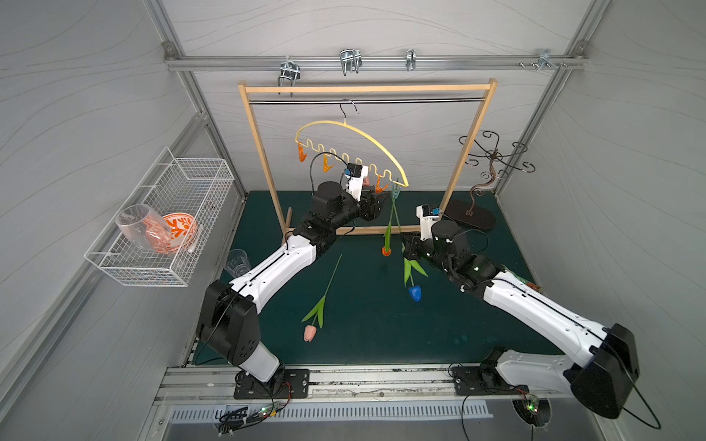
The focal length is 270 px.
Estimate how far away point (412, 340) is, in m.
0.829
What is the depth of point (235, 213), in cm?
122.3
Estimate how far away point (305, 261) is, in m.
0.569
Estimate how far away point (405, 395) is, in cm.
74.2
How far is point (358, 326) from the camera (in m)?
0.856
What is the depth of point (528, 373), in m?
0.565
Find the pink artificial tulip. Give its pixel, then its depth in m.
(310, 332), 0.819 m
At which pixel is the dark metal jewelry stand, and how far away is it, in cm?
(470, 212), 113.8 cm
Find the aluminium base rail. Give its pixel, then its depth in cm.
(325, 382), 76.7 cm
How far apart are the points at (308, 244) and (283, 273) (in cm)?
8.6
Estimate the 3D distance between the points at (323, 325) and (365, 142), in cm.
56.5
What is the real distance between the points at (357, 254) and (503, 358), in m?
0.558
